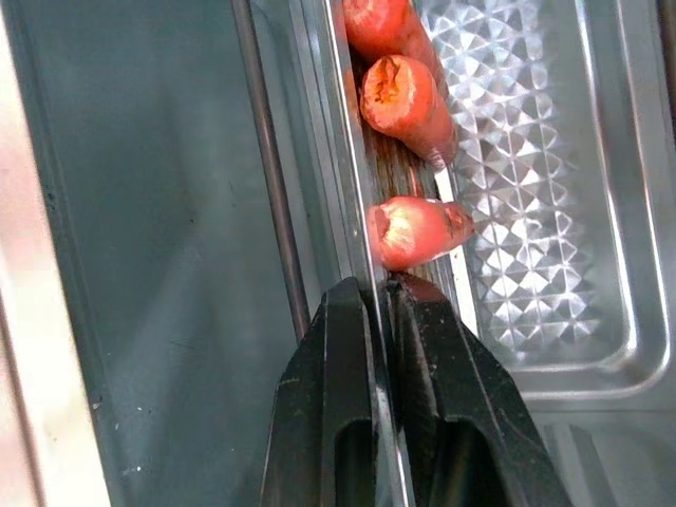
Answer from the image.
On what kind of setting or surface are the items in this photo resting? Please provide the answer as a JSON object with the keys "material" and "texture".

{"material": "shiny, silver-coloured metal", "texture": "partly smooth and partly embossed with a raised diamond-like pattern"}

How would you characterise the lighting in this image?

Bright, with reflections on the metal.

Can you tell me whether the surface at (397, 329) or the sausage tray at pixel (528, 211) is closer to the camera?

the surface at (397, 329)

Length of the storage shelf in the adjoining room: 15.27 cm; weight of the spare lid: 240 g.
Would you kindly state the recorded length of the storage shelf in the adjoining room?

The recorded length of the storage shelf is 15.27 cm.

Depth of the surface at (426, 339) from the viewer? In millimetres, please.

approximately 68 millimetres

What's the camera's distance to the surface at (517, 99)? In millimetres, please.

approximately 213 millimetres

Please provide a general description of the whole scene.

The photo looks down on reddish, sausage-like pieces lying along the edge of a shiny metal tray with a patterned base. Two dark gripper fingers extend from the bottom of the view, on either side of a thin metal or clear edge. A flat, grey-blue surface with a dark rod across it occupies the left side.

